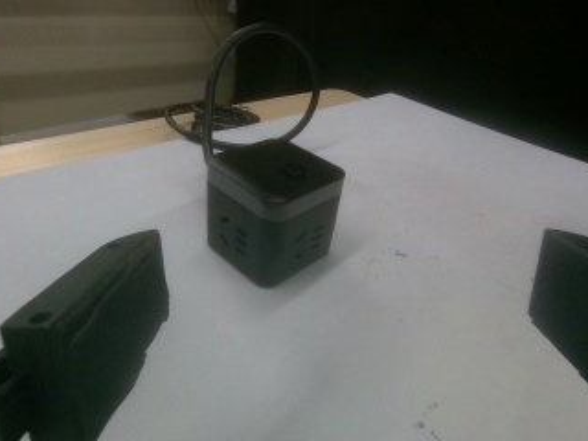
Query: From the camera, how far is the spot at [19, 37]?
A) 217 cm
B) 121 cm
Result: B)
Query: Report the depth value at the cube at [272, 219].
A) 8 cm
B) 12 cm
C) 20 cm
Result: C)
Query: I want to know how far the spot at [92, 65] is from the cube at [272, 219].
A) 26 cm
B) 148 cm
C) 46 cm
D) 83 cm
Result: B)
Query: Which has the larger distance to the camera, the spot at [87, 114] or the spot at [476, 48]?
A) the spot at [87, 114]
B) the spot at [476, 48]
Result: A)
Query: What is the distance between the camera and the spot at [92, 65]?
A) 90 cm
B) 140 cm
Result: B)
